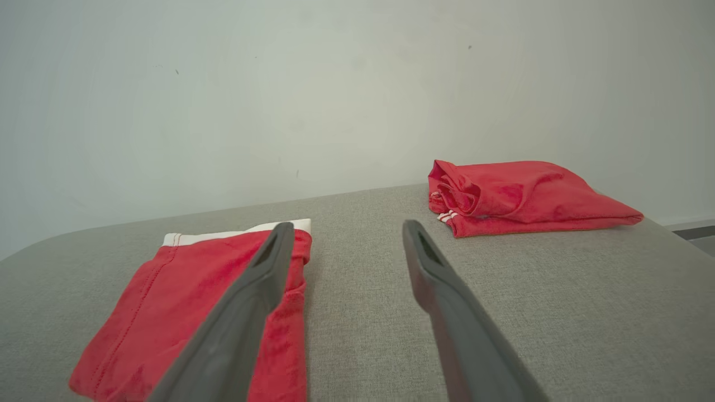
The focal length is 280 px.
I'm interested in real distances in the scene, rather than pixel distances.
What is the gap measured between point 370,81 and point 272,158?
262 millimetres

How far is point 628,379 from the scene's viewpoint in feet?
0.540

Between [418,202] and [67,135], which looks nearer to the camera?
[418,202]

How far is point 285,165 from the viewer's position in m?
0.611

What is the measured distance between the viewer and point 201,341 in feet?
0.201

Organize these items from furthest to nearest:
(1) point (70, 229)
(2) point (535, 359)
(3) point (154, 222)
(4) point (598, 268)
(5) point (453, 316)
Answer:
(1) point (70, 229) → (3) point (154, 222) → (4) point (598, 268) → (2) point (535, 359) → (5) point (453, 316)

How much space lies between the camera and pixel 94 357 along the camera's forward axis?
7.29 inches

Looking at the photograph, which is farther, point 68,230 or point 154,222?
point 68,230

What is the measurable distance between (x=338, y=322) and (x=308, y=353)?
33mm

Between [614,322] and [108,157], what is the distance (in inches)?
34.48

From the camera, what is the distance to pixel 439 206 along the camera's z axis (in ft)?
1.169

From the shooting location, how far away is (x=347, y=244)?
32.2 cm

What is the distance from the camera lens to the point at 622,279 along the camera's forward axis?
233 mm

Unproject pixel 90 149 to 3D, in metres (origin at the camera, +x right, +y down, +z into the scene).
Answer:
(-0.595, -0.113, 0.599)

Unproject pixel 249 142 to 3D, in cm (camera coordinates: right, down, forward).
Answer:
(-22.7, -12.3, 58.9)

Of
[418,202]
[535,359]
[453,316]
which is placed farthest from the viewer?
[418,202]

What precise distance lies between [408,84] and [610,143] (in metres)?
0.457

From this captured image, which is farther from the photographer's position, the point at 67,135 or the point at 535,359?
the point at 67,135

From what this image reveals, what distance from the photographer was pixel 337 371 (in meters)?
0.196

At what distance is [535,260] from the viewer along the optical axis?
26.3 cm

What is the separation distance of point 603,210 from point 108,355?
18.36 inches

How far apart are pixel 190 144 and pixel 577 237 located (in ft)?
2.244

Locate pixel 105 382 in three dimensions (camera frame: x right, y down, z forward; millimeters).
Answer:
(-163, 120, 171)
